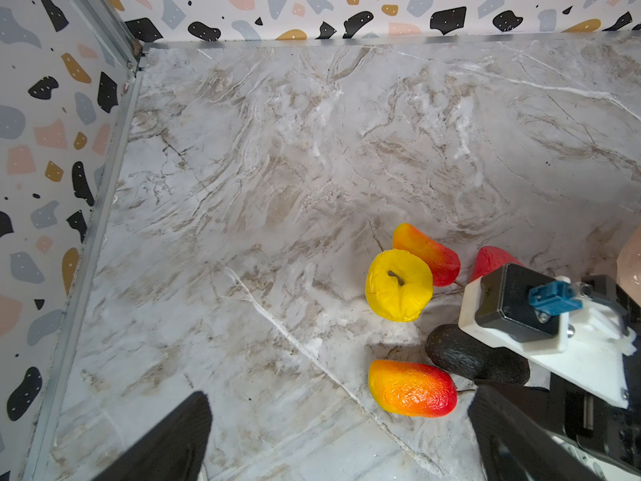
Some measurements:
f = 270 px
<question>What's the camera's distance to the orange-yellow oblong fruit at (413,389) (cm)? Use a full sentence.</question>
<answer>The orange-yellow oblong fruit at (413,389) appears at a camera distance of 23.9 centimetres.</answer>
